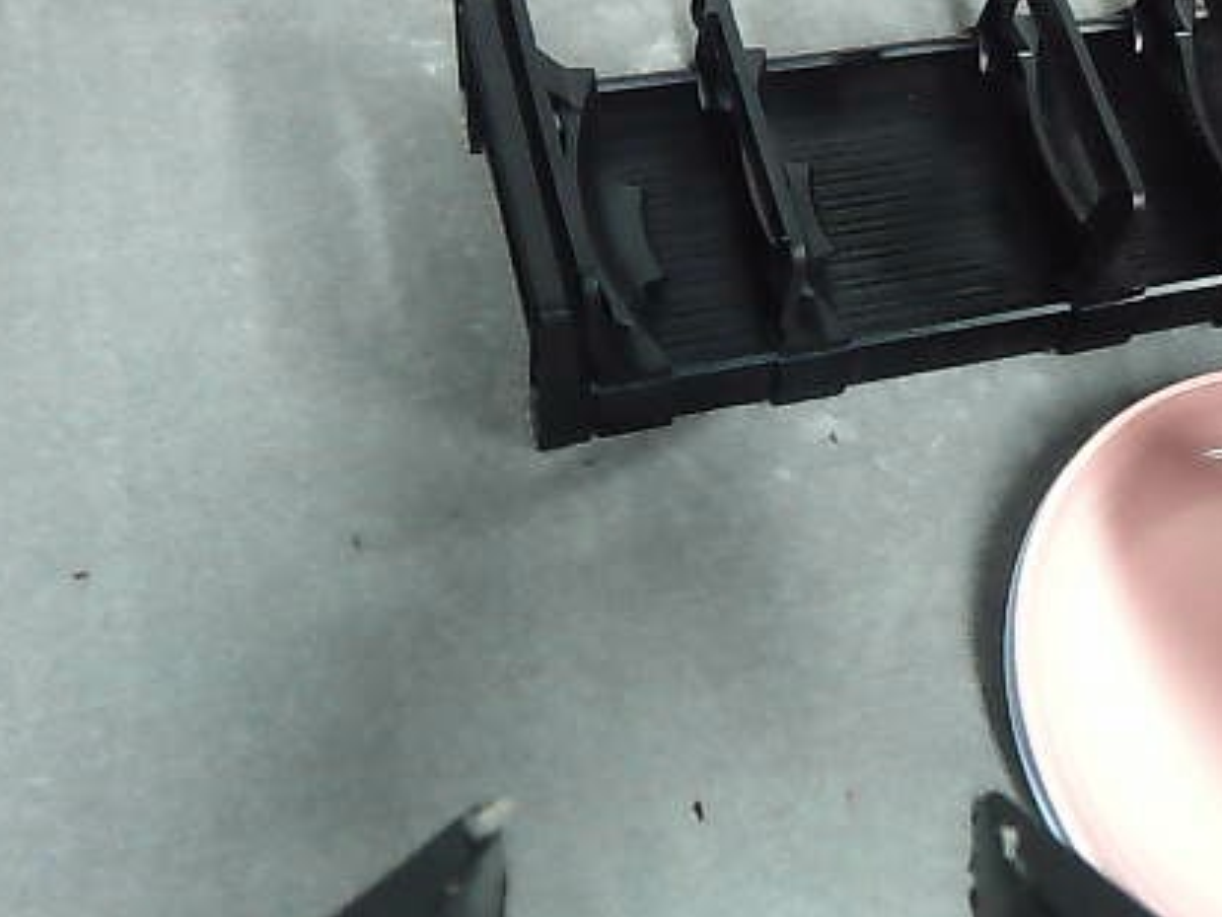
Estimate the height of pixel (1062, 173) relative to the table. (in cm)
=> Its height is 3.7 cm.
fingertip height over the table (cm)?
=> The tips are 25.3 cm up.
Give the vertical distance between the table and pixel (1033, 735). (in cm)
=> It's 1.7 cm up.
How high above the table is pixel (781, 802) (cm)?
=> It's 0.0 cm up.
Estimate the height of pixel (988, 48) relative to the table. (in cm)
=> Its height is 2.6 cm.
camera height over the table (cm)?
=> The camera is at 37.7 cm.
